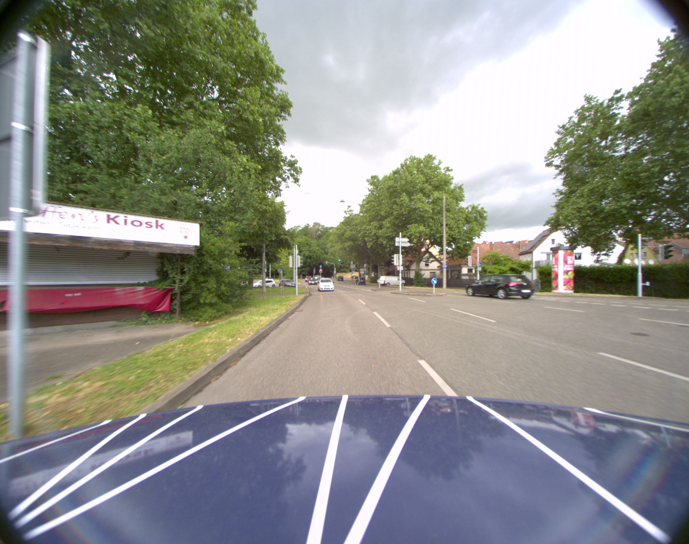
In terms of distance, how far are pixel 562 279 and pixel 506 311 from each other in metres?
15.7

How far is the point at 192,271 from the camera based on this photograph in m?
7.31

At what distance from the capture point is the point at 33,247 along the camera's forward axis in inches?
182

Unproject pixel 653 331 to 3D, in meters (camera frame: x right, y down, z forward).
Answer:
(7.95, 1.47, 6.26)

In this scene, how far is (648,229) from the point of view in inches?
676

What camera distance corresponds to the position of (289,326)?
327 inches

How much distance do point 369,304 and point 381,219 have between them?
87.4ft

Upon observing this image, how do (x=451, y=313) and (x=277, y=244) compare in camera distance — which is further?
(x=277, y=244)

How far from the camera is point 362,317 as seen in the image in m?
9.40

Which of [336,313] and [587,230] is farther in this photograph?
[587,230]

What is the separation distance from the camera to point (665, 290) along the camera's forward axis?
24.0 m

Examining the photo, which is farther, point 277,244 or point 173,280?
point 277,244

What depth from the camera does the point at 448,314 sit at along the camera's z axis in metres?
9.38

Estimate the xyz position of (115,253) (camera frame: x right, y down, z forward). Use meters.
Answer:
(-5.09, -0.47, 5.34)

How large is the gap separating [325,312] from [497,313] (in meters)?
6.97

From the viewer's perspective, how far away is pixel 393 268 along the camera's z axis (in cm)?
6417

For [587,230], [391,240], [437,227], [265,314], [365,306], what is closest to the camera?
[265,314]

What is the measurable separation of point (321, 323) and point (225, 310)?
347 cm

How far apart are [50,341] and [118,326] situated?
3.93 feet

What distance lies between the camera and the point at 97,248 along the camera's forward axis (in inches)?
203

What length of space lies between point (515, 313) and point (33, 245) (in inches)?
535

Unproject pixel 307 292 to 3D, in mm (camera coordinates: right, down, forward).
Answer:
(-3812, 1785, 24229)

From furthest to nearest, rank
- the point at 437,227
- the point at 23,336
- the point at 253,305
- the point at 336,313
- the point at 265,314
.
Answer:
the point at 437,227, the point at 253,305, the point at 336,313, the point at 265,314, the point at 23,336
